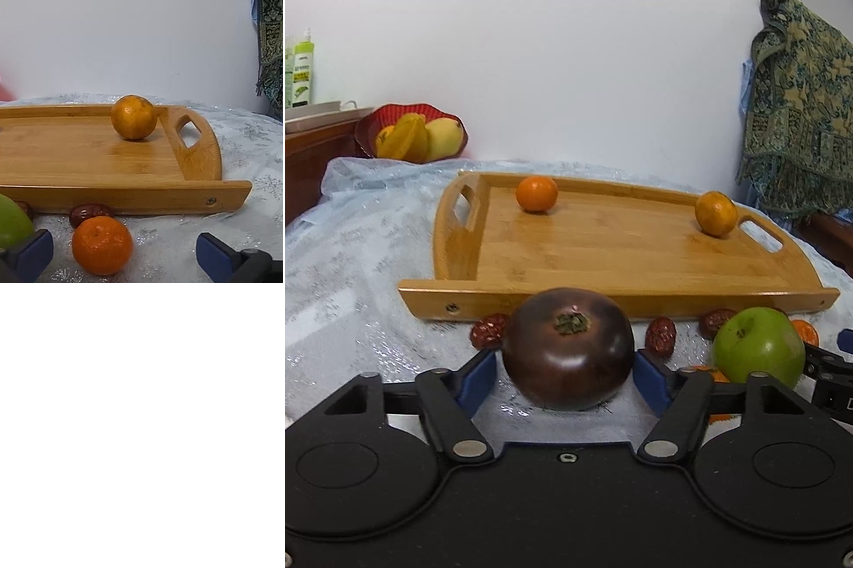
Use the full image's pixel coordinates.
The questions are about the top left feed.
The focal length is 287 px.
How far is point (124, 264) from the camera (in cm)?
15.6
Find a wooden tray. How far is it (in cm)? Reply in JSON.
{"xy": [60, 159], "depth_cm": 27.8}
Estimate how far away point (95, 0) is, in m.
0.654
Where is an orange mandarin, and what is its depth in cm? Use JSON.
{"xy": [102, 245], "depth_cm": 15.3}
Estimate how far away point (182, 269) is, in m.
0.158
